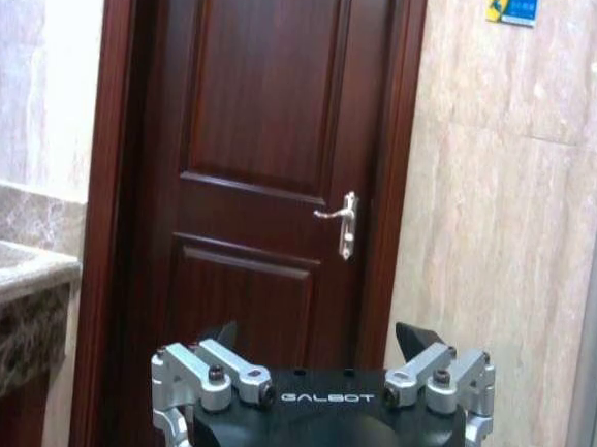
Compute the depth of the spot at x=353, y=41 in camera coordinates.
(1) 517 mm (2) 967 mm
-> (2) 967 mm
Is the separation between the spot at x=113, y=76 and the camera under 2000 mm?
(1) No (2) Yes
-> (2) Yes
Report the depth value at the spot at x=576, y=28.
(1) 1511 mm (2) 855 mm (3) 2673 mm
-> (2) 855 mm
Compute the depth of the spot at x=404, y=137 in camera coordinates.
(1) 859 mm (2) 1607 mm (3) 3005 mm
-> (1) 859 mm
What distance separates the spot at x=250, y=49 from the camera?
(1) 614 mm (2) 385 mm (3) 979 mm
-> (3) 979 mm
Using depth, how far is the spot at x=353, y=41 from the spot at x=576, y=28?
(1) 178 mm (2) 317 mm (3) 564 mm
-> (3) 564 mm
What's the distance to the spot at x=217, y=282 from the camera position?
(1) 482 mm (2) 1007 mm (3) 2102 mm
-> (2) 1007 mm
